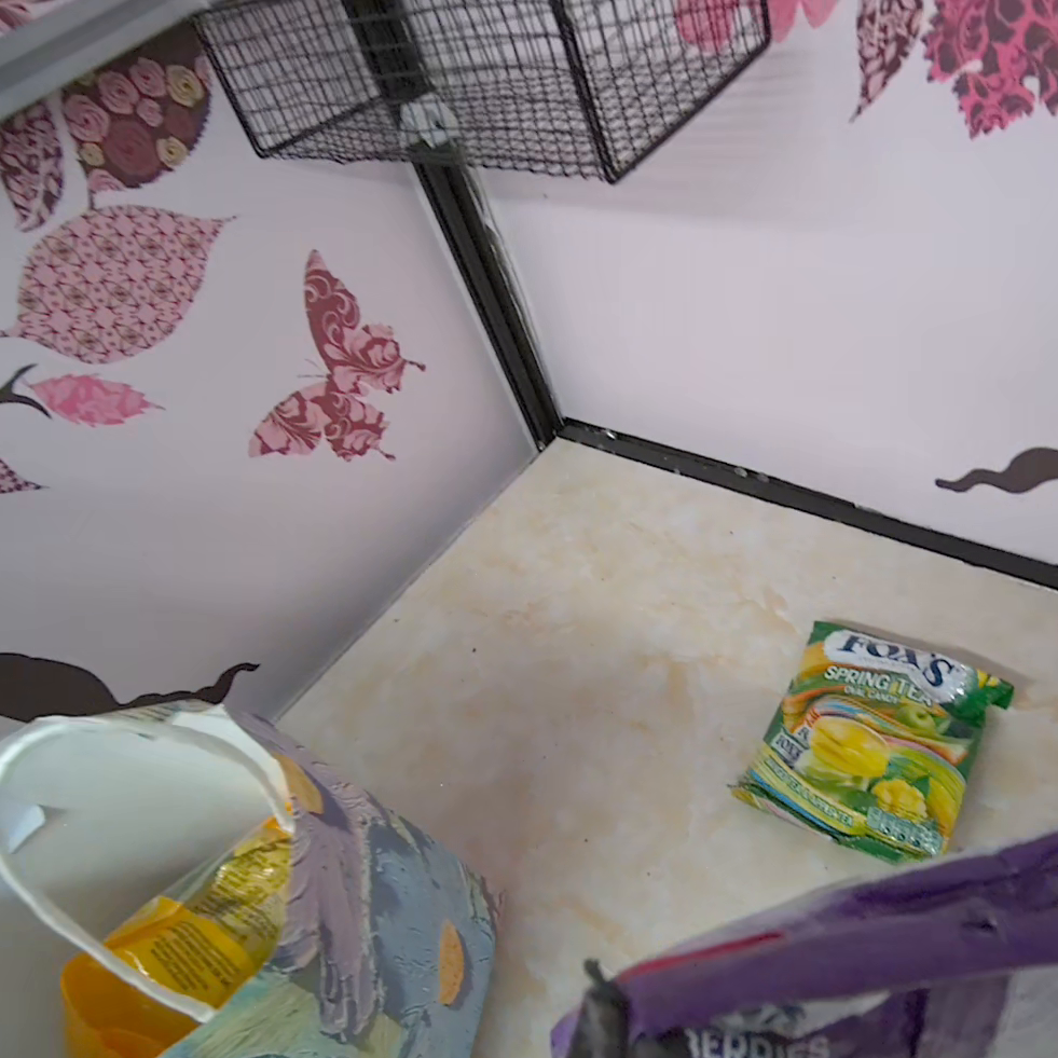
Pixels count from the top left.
Query: Not the length, the width: how wide is the green-yellow packet located at (875, 730), in inches?
Result: roughly 4.7 inches
Query: Between the purple snack packet located at (889, 1008) and the yellow packet located at (198, 942), which is at greater depth?
Result: the yellow packet
Query: What's the length of the vector from the green-yellow packet located at (875, 730) to the purple snack packet located at (889, 1008), in inches?
Result: roughly 14.6 inches
